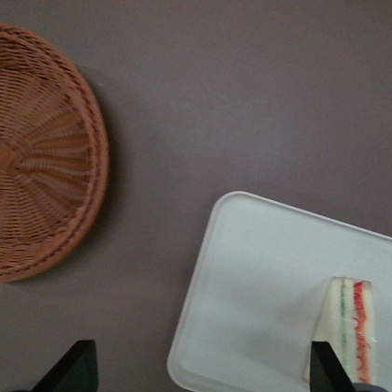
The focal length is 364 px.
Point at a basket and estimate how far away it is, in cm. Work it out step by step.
Pixel: (12, 154)
Endpoints: (20, 29), (20, 279)
Size in pixels = 279 - 29 = 250 px
True size ~ 27.8 cm
Distance from the camera = focal length * true size / size in pixels = 364 * 27.8 / 250 = 40.5 cm
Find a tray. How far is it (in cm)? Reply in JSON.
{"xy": [249, 290], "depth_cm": 46.2}
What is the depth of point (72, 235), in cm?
41.4
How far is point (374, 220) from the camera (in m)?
0.447
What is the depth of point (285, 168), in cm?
44.8
